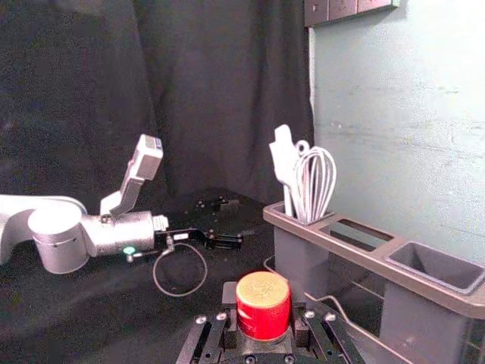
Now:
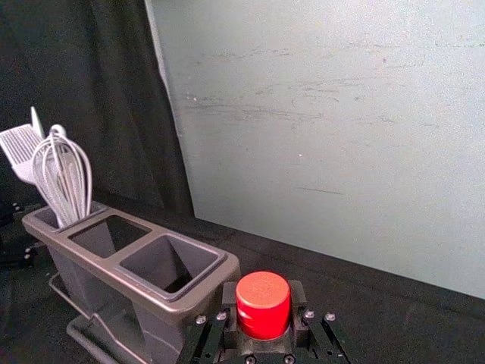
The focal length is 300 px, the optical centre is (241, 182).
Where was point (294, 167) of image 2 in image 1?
[441, 204]
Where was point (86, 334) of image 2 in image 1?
hidden
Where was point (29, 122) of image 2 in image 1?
[202, 132]
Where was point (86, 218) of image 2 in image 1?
[324, 217]
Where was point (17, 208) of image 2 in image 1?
[223, 200]
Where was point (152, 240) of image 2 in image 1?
[405, 244]
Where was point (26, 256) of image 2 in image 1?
[239, 240]
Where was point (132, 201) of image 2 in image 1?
hidden
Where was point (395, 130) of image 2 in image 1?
out of view
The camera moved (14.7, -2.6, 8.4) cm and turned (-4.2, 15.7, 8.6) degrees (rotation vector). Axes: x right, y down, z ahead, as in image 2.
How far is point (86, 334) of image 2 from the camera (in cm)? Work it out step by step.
Same point in image 1: hidden, so can't triangulate
Estimated depth ≈ 34.3 cm
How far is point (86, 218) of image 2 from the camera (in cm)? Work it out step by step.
Same point in image 1: (324, 217)
Lens distortion: small
Corrected for the turn = (324, 217) rotated by (4.2, -15.7, -8.6) degrees = (242, 188)
Shift in x = 242 - 86 = 156 px
Pixels from centre = 242 - 241 = 1 px
Depth = (focal length · move right - pixels from centre · move ahead) / shift = (300 · 14.7 - 1 · 8.4) / 156 = (4410 - 8.4) / 156 = 4401.6 / 156 = 28.2 cm
